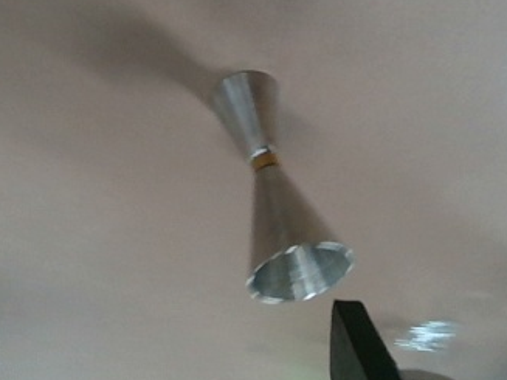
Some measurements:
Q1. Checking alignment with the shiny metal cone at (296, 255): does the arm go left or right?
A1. right

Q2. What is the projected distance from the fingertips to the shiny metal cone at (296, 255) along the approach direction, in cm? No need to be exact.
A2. 11 centimetres

